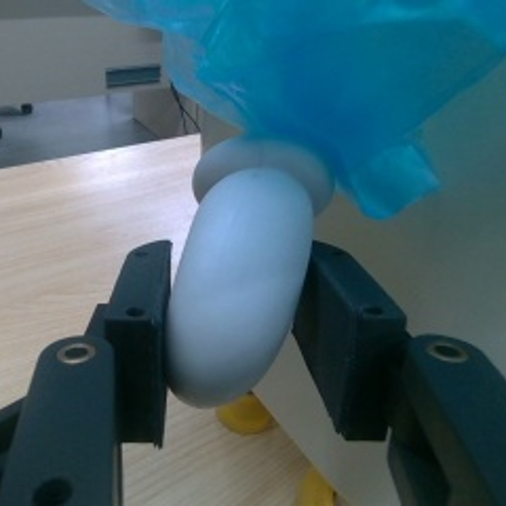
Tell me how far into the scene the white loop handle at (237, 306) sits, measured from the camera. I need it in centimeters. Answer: 7.8 centimeters
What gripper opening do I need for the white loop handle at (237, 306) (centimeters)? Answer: 2.2 centimeters
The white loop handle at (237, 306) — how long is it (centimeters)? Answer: 4.6 centimeters
